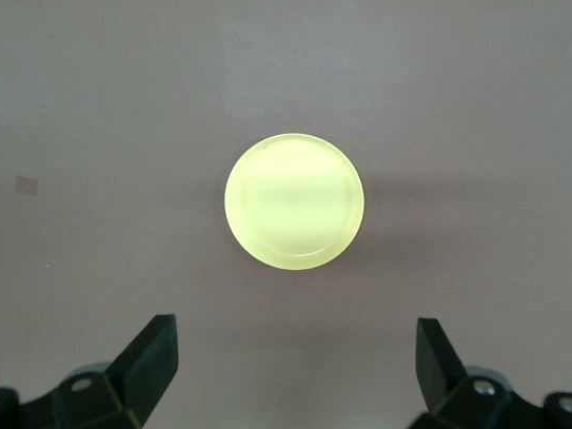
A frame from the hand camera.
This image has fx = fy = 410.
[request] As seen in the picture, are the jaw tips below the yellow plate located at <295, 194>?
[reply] Yes.
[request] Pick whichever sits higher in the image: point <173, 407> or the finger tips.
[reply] In the image, the finger tips appear higher than point <173, 407>.
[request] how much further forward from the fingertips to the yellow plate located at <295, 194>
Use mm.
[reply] Something like 393 millimetres.
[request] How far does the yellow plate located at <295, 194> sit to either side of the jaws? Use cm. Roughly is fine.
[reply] 3 centimetres left to line up with the yellow plate located at <295, 194>.
